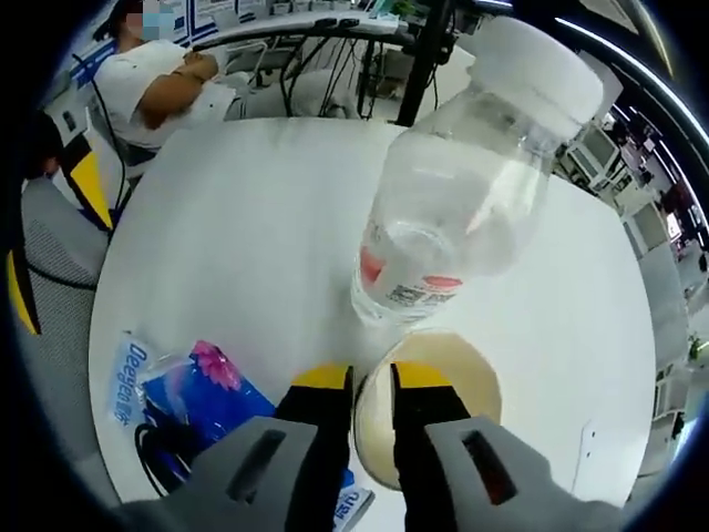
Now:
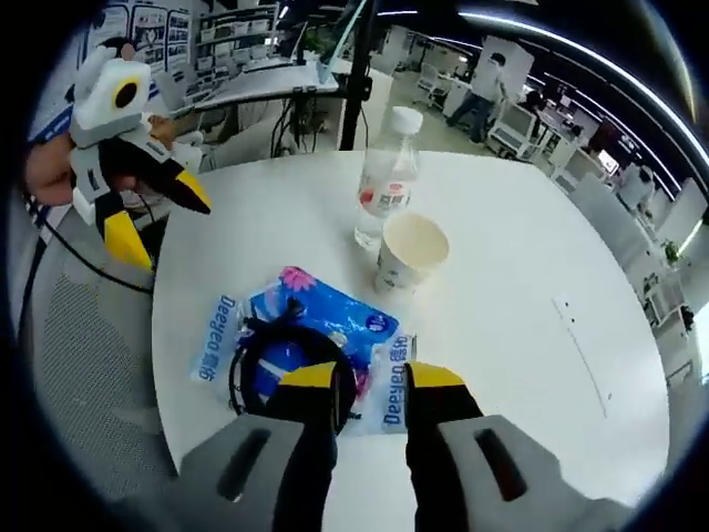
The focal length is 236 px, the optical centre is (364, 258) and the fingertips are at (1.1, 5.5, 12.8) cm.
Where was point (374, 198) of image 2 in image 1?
[384, 281]
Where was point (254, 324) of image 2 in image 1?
[150, 411]
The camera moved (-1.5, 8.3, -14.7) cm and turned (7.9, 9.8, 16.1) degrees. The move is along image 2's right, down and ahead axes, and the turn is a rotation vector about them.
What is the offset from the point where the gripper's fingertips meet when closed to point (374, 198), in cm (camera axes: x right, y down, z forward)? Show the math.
In image 1: (384, 281)
Lens distortion: small
Corrected for the turn = (384, 281) rotated by (-7.9, -9.8, -16.1) degrees = (354, 313)
Parallax in y = 313 − 198 = 115 px
Pixels from centre = 313 − 258 = 55 px
Depth = (focal length × move down − pixels from centre × move ahead) / parallax = (236 × 8.3 − 55 × (-14.7)) / 115 = (1958.8 − (-808.5)) / 115 = 2767.3 / 115 = 24.1 cm
Right of the camera ≈ 1.1 cm
Down from the camera ≈ -6.3 cm
Offset = (right, down, depth) − fingertips = (1.1, -6.3, 24.1) − (1.1, 5.5, 12.8) = (0.0, -11.8, 11.3) cm
Between the fingers? no
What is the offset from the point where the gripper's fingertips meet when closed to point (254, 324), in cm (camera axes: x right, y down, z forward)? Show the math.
In image 1: (150, 411)
Lens distortion: too large to triangulate
Depth ≈ 18.6 cm
Right of the camera ≈ -9.8 cm
Down from the camera ≈ 5.8 cm
Offset = (right, down, depth) − fingertips = (-9.8, 5.8, 18.6) − (1.1, 5.5, 12.8) = (-10.9, 0.3, 5.8) cm
Between the fingers? no
